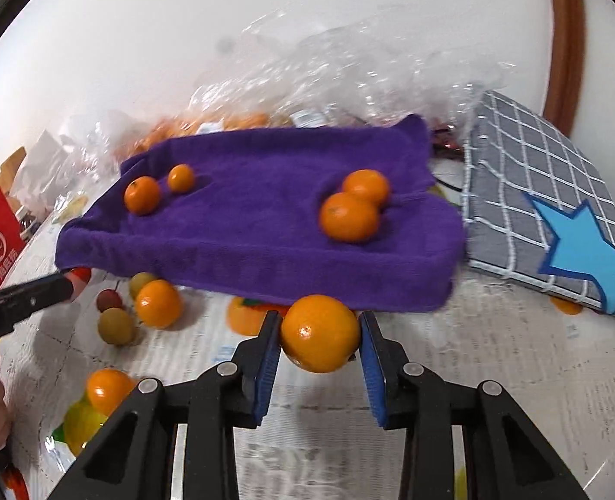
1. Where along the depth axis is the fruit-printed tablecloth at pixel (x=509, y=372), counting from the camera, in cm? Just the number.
11.4
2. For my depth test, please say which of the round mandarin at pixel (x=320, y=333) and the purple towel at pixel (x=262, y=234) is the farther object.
purple towel
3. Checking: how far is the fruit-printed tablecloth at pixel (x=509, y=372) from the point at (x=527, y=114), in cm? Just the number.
36.5
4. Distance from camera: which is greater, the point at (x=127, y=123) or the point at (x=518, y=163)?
point at (x=127, y=123)
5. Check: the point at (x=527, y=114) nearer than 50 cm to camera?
yes
